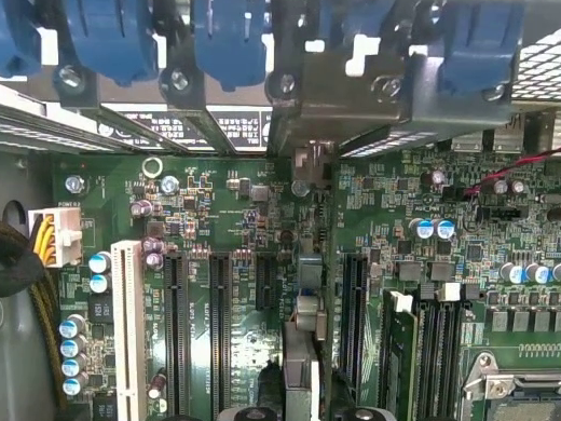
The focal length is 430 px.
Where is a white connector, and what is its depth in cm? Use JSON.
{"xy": [65, 217], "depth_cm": 17.4}
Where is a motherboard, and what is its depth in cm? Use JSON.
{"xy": [475, 309], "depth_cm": 20.5}
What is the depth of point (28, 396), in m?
0.182
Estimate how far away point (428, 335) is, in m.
0.202
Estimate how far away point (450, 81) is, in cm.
7.6
